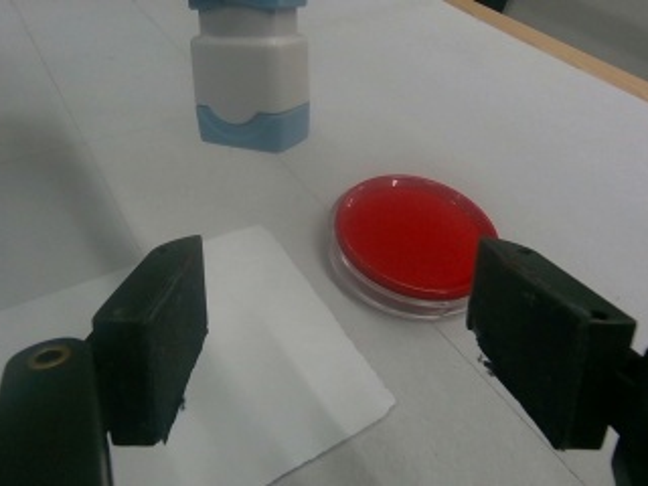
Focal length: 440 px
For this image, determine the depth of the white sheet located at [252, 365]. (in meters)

About 0.162m from the camera.

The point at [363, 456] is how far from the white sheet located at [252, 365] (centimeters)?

5.0cm

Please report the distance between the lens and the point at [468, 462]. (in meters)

The point at [468, 462] sits about 0.149m away.

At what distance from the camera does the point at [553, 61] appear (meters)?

Roughly 0.390m from the viewpoint.

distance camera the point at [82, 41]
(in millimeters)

315mm from the camera.

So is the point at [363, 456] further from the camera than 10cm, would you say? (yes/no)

Yes.

